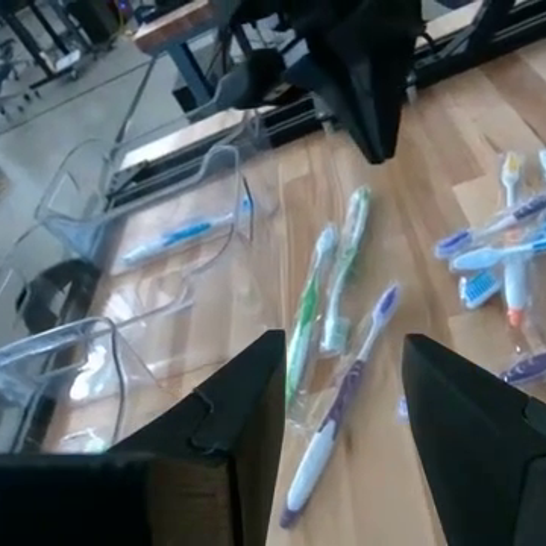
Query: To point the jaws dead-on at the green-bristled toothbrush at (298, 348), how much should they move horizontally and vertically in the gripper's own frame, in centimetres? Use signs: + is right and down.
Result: [-1.5, 12.5]
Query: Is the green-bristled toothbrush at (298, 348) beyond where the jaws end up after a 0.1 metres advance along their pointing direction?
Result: yes
